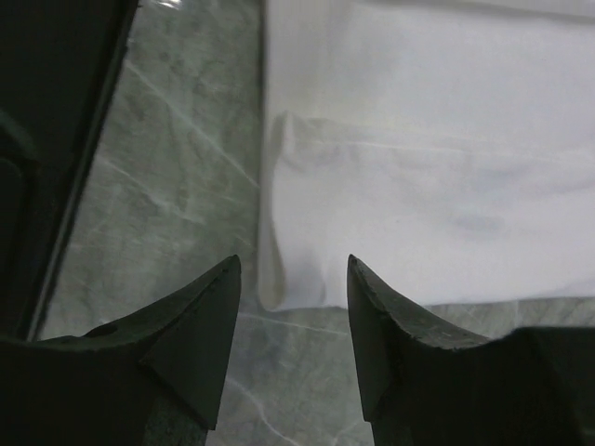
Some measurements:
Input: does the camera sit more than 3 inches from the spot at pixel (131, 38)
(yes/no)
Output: yes
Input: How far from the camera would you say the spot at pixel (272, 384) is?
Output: The estimated depth of the spot at pixel (272, 384) from the camera is 8 inches.
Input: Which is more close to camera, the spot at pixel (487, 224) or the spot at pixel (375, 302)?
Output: Comparing how far the spot at pixel (487, 224) and the spot at pixel (375, 302) are from the camera, the nearer is the spot at pixel (375, 302).
